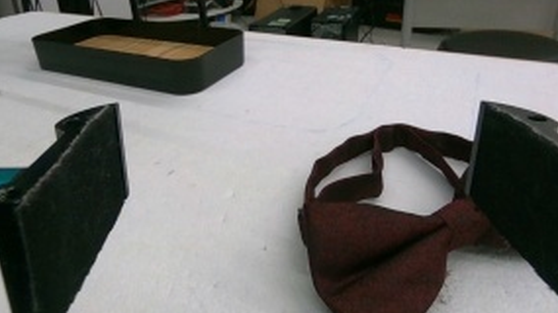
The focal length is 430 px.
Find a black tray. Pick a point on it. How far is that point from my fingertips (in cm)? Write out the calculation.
Where the fingertips would meet: at (285, 141), depth ≈ 11.2 cm
Black tray: at (179, 75), depth ≈ 33.8 cm
Ahead = object depth - fingertip depth = 33.8 - 11.2 = 22.6 cm
Right of the fingertips ≈ -6.6 cm
Down from the fingertips ≈ -3.6 cm
Straight-line distance = sqrt(ahead^2 + right^2 + down^2) = sqrt(22.6^2 + (-6.6)^2 + (-3.6)^2) = 23.8 cm
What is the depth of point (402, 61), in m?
0.390
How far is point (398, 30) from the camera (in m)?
2.836
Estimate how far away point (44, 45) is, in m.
0.405
